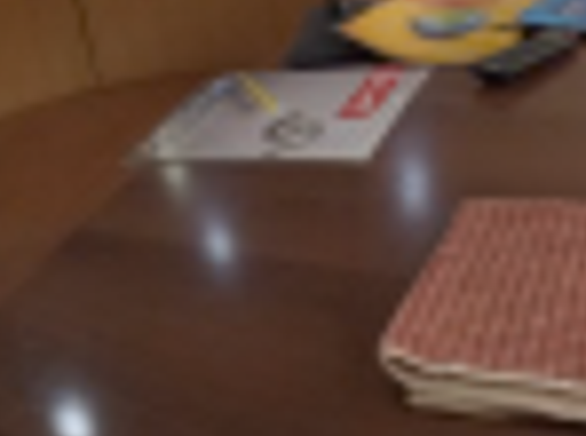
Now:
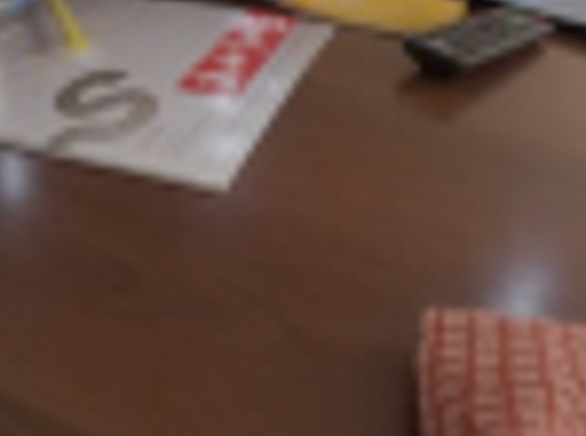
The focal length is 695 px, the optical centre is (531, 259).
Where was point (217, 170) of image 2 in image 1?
[362, 151]
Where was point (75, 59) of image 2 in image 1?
[269, 112]
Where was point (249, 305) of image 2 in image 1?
[377, 205]
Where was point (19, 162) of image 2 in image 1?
[249, 166]
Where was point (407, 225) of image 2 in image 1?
[464, 162]
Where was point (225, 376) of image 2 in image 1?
[363, 231]
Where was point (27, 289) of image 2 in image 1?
[263, 216]
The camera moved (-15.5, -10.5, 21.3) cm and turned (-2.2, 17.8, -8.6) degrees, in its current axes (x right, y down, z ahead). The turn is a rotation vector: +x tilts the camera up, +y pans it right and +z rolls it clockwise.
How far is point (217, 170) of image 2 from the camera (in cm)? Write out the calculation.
Same point in image 1: (362, 151)
Lens distortion: too large to triangulate
Depth by eye ≈ 29.8 cm
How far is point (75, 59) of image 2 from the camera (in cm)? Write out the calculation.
Same point in image 1: (269, 112)
Lens distortion: too large to triangulate
Depth by eye ≈ 33.6 cm
